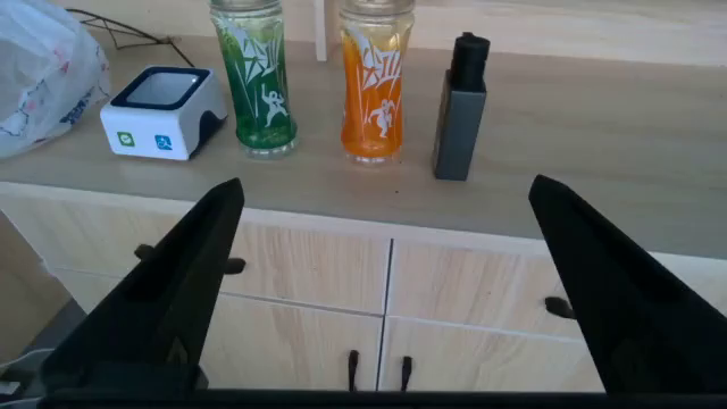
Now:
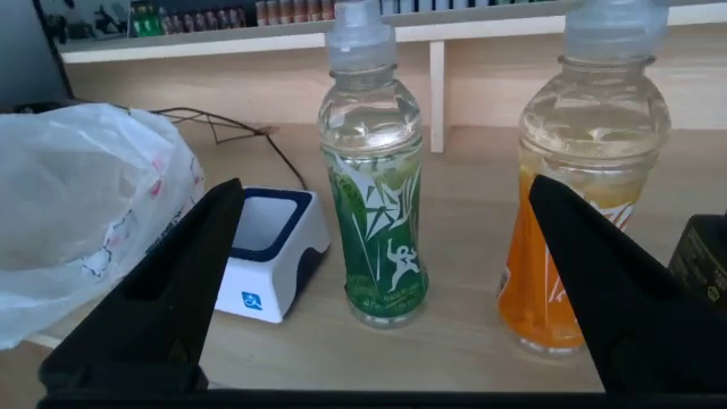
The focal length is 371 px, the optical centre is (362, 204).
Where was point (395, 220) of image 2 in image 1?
[265, 69]
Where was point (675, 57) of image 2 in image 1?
out of view
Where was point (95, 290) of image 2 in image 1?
[15, 147]
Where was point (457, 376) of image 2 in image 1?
[314, 183]
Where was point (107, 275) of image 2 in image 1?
[25, 135]
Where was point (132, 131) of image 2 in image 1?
[27, 18]
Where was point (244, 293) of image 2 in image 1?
[157, 136]
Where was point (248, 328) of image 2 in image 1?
[162, 167]
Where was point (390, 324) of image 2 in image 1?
[270, 155]
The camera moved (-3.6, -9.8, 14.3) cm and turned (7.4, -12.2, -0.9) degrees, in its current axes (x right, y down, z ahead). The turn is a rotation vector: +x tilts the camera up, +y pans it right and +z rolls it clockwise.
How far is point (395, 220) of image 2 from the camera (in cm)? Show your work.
In image 1: (265, 69)
Lens distortion: small
Corrected for the turn = (265, 69) rotated by (-7.4, 12.2, 0.9) degrees = (350, 124)
Disparity in y = 124 - 220 = -96 px
Pixels from centre = 124 - 204 = -80 px
Depth = (focal length × move down - pixels from centre × move ahead) / disparity = (371 × (-9.8) - (-80) × 14.3) / (-96) = (-3635.8 - (-1144)) / (-96) = -2491.8 / (-96) = 26.0 cm
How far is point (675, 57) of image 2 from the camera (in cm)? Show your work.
In image 1: out of view, so can't triangulate
Depth ≈ 47.5 cm
